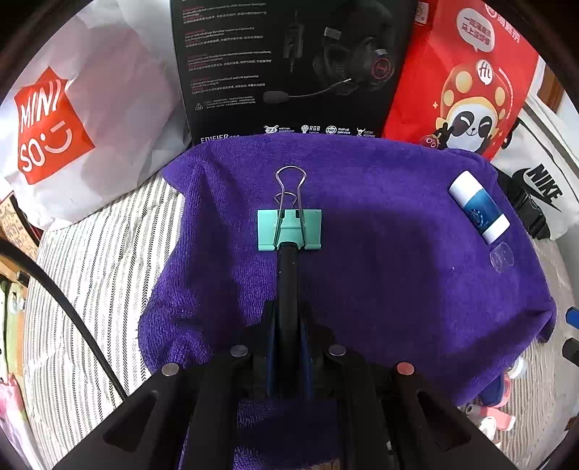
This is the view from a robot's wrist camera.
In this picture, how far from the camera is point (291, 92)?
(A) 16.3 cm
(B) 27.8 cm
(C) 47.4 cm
(A)
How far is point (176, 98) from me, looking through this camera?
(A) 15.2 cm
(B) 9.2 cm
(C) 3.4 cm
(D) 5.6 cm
(A)
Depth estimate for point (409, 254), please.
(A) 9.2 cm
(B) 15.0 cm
(B)
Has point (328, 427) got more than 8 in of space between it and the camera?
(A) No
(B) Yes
(A)
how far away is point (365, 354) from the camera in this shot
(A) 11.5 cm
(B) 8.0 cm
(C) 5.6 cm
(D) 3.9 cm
(A)
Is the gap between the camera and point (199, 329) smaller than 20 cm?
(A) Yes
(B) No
(A)
